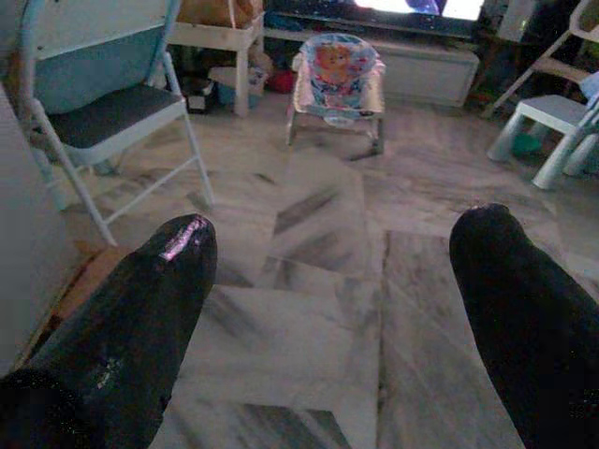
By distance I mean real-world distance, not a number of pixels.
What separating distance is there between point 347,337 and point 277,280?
0.254 meters

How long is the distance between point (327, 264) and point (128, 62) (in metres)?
0.766

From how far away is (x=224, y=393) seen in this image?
82.9 centimetres

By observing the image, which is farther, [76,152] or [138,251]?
[76,152]

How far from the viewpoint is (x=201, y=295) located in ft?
0.302

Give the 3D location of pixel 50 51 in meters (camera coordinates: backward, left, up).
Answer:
(-0.702, 0.467, 0.316)

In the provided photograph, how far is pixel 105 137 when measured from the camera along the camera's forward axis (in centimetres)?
85.6

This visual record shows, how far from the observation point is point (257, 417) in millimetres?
798

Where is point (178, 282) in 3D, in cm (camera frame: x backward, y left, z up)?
(-7.7, 2.5, -1.3)

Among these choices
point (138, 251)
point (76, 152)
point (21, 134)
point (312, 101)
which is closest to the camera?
point (138, 251)

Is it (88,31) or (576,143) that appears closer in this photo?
(88,31)

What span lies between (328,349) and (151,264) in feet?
2.996

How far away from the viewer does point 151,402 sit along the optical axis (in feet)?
0.218

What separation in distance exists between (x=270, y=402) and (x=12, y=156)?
66.9 centimetres

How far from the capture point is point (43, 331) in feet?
2.269

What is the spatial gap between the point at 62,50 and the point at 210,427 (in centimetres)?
80.5

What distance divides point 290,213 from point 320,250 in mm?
197

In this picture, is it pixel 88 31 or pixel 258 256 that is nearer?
pixel 88 31

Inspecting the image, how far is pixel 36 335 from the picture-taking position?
0.670 metres

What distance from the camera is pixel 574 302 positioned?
2.55 inches

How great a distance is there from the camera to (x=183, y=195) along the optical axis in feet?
4.393

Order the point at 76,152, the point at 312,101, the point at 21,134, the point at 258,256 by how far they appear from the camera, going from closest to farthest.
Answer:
the point at 21,134 → the point at 76,152 → the point at 258,256 → the point at 312,101

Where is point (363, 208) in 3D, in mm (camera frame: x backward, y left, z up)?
(-1375, -229, 47)
